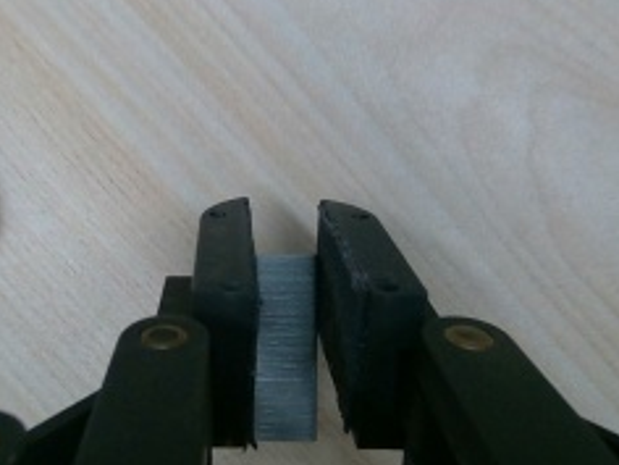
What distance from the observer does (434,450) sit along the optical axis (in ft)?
0.235

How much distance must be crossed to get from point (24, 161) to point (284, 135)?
0.182 ft

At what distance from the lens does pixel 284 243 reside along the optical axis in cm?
11.9

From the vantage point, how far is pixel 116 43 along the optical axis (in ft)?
0.379

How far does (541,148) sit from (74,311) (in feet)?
0.337

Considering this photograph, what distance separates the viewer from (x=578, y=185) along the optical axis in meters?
0.125

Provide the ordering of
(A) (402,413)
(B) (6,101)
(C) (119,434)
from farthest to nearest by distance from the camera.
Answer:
(B) (6,101)
(A) (402,413)
(C) (119,434)

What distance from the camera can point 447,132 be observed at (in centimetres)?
12.2

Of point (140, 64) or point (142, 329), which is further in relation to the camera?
point (140, 64)

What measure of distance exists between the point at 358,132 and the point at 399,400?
5.9cm

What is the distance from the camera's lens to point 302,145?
0.392 feet

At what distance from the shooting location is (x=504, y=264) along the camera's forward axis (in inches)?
4.86

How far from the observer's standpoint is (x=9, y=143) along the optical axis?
11.3 cm

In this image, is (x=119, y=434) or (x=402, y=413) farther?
(x=402, y=413)

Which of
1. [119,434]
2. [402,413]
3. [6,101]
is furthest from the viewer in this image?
[6,101]

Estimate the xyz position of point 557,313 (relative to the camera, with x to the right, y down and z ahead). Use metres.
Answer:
(0.050, 0.016, 0.124)

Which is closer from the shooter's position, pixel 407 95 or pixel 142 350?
pixel 142 350

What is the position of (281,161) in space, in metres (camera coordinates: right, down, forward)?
(-0.006, -0.015, 0.119)

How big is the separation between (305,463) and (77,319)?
2.21 inches

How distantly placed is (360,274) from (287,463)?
0.200 ft

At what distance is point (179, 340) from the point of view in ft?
0.224

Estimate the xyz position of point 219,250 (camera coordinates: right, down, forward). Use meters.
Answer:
(-0.013, 0.003, 0.081)
